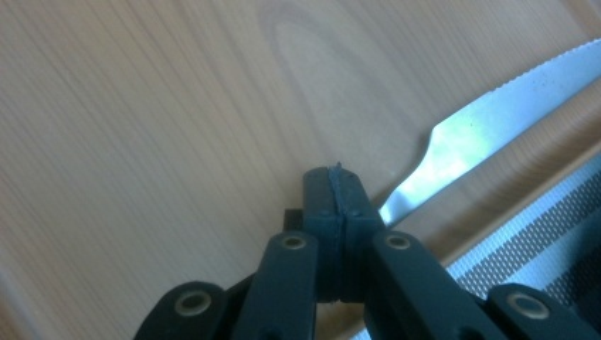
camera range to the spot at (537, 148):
4.6 inches
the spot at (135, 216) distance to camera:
4.5 inches
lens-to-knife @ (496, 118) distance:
4.6 inches
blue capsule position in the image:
blue capsule not visible
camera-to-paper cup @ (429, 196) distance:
not visible
